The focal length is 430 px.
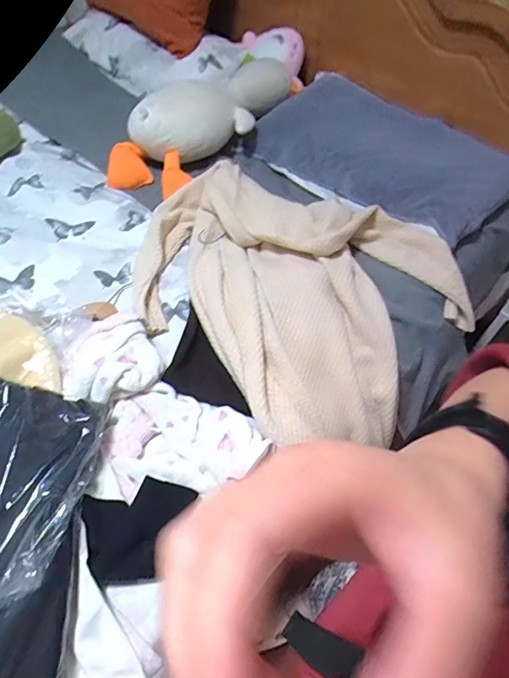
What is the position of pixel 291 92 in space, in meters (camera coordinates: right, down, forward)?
(0.129, -0.859, 1.505)

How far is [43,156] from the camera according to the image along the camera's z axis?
1.306 meters

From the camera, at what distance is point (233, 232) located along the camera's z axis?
1.015 m

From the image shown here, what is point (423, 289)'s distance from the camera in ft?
3.257

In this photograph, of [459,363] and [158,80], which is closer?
[459,363]

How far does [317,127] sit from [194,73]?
0.556m

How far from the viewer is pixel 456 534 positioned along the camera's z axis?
0.132 meters

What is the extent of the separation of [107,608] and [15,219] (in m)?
0.959

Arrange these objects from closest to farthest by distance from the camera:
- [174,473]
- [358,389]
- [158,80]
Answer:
[174,473] < [358,389] < [158,80]

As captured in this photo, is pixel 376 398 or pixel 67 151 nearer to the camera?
pixel 376 398

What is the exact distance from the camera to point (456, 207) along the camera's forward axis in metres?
1.034

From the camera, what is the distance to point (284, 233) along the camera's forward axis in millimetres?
1007

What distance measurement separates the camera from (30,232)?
3.609ft

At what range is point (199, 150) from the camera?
1255 mm

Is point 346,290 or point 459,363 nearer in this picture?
point 346,290

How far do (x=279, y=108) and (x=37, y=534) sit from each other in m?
1.233

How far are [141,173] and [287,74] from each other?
682mm

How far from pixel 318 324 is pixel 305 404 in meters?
0.177

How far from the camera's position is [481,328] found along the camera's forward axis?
1.485 metres

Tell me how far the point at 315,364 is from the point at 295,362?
42mm

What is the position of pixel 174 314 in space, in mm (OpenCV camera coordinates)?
(-178, -54, 962)

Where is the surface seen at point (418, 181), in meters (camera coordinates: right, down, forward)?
(0.397, -0.381, 1.046)

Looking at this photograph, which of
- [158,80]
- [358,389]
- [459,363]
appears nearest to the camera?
[358,389]
